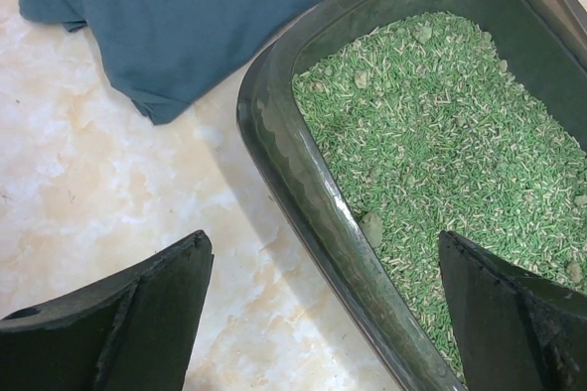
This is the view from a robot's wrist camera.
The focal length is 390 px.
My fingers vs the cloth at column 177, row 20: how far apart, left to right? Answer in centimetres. Left by 12.2 cm.
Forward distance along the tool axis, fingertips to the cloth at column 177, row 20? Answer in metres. 0.225 m.
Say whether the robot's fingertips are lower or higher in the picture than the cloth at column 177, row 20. Lower.
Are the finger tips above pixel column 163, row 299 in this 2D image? Yes.
